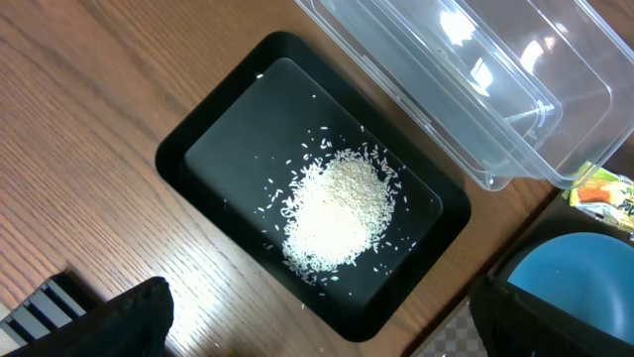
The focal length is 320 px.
(1) Tell me whether the jaws would still fall short of the black tray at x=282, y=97 once pushed 0.1m along their axis.
Options: No | Yes
Solution: Yes
(2) Operator question: is the black tray on the right of the gripper?
Options: No | Yes
Solution: No
